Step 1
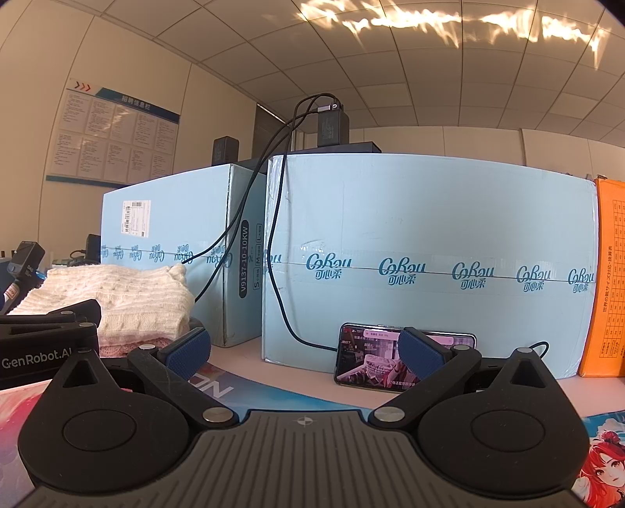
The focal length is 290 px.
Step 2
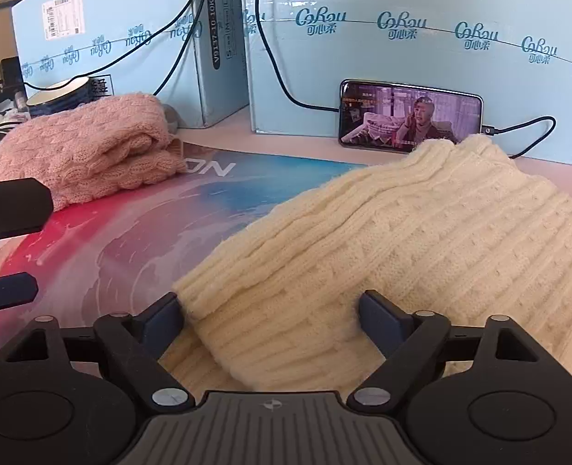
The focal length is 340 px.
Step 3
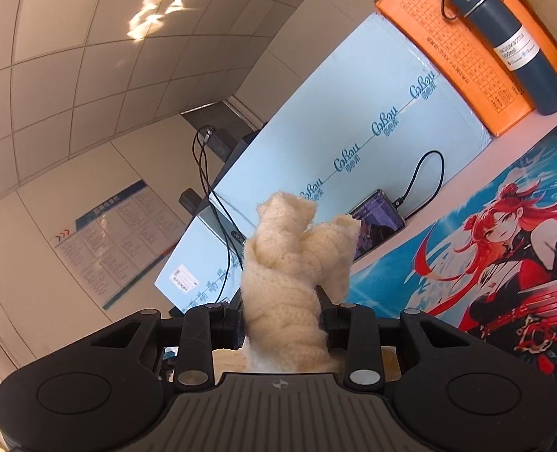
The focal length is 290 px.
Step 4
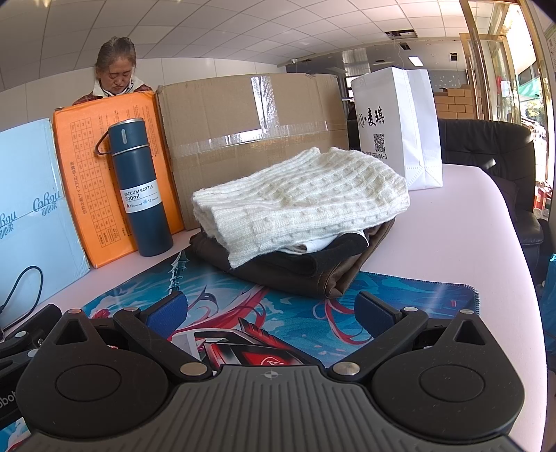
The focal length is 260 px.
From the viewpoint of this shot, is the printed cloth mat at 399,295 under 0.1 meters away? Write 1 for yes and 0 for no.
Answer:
0
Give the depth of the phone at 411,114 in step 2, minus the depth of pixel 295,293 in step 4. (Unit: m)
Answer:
0.098 meters.
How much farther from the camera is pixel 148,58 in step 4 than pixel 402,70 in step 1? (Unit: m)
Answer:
0.900 meters.
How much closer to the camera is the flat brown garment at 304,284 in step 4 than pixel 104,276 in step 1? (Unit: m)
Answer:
0.091 meters.
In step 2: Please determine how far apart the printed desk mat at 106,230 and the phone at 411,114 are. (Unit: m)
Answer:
About 0.321 meters.
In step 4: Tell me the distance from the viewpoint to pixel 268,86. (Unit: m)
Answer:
About 0.474 meters.
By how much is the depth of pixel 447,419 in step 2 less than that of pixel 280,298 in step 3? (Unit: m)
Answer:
0.065 meters.
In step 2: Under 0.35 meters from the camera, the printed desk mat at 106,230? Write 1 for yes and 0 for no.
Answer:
1
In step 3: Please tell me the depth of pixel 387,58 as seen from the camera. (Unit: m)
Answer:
About 0.374 meters.
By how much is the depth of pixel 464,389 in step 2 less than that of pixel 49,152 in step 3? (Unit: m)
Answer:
1.917 meters.
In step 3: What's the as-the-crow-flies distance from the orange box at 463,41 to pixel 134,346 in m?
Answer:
About 0.502 meters.
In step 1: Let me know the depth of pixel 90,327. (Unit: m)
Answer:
About 0.111 meters.
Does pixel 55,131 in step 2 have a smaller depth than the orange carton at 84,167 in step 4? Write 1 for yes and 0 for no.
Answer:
1
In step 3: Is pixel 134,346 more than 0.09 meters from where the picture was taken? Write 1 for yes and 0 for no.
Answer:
0
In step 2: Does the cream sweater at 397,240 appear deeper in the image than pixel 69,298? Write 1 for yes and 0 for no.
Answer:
0
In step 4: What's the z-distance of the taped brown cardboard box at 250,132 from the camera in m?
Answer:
About 0.482 meters.
